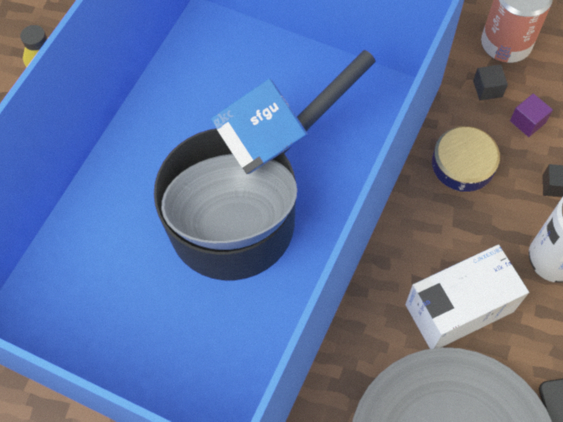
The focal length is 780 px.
The camera sees the box at (x=259, y=126) at a depth of 92.6 cm.
The estimated depth of the block at (x=490, y=82) from the camera is 106.2 cm.
In camera coordinates, the can at (x=465, y=158) has a depth of 101.2 cm.
The distance of the point at (x=267, y=357) from the can at (x=465, y=158) is about 36.2 cm.
Measured in 3D, the distance from the block at (x=490, y=82) to the box at (x=259, y=126) is 34.9 cm.
